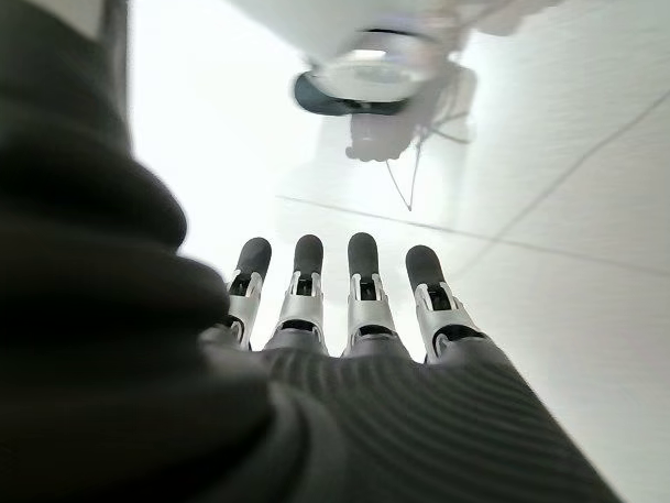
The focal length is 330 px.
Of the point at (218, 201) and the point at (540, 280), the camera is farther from the point at (218, 201).
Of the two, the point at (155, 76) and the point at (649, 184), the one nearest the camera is the point at (649, 184).
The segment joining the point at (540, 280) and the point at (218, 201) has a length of 515 mm.
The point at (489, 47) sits 437 mm from the camera.
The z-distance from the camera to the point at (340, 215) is 524 mm.
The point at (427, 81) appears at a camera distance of 457 mm.
